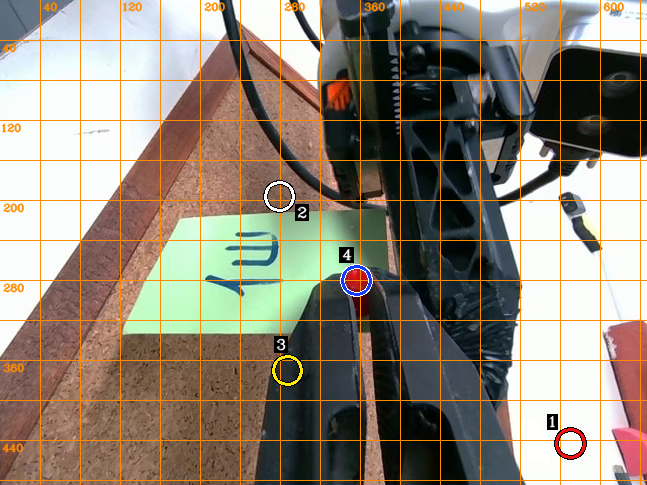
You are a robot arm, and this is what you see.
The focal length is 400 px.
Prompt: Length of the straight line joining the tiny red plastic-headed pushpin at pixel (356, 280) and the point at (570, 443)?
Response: 376 millimeters

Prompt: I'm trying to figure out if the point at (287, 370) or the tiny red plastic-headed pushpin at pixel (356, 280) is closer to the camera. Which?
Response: the point at (287, 370)

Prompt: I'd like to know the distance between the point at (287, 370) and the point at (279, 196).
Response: 157 millimeters

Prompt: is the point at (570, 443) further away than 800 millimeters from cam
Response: no

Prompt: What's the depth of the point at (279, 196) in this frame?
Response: 217 millimeters

